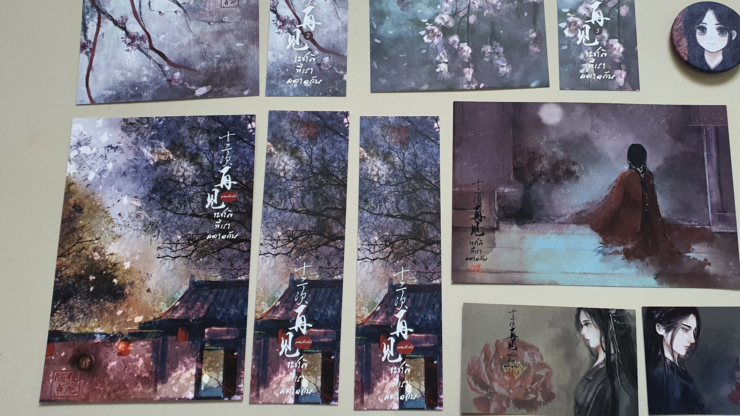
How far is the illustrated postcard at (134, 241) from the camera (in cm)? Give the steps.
Endpoints: (147, 117), (147, 401)
Physical size ≈ 15.1 cm
Apparent size = 401 - 117 = 284 px
Focal length ≈ 730 px
Distance from the camera = focal length × physical size / apparent size = 730 × 15.1 / 284 = 38.8 cm
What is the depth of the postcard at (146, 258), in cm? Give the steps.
Endpoints: (146, 118), (146, 401)
Physical size ≈ 15.0 cm
Apparent size = 401 - 118 = 283 px
Distance from the camera = focal length × physical size / apparent size = 730 × 15.0 / 283 = 38.7 cm
